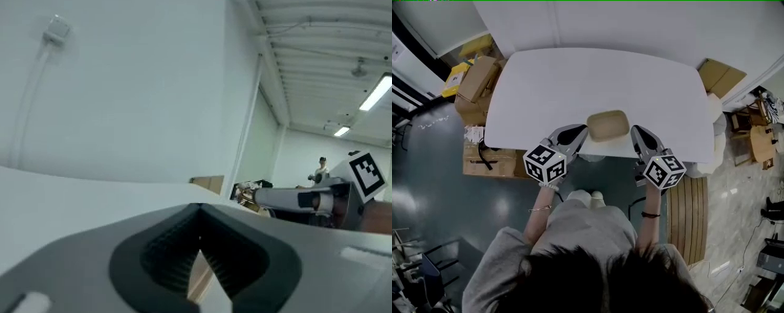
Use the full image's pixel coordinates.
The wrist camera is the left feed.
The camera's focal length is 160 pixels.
[request] Can you tell how far pixel [298, 164] is from the camera?
a. 321 inches b. 172 inches
[reply] b
[request] How much further from the lens than pixel [66, 165] is pixel [137, 101]?
a. 14 inches b. 7 inches
[reply] b
[request] How far does the camera sit from pixel [312, 197]?
a. 14 inches b. 7 inches
[reply] b
[request] what is distance between pixel [298, 164] and pixel [66, 165]
a. 208 inches b. 442 inches
[reply] a
[request] Estimate the true distance between pixel [145, 80] and pixel [263, 57].
a. 77 inches b. 41 inches
[reply] a
[request] Of pixel [145, 80] and pixel [328, 205], which has the smaller depth?
a. pixel [145, 80] b. pixel [328, 205]
[reply] b
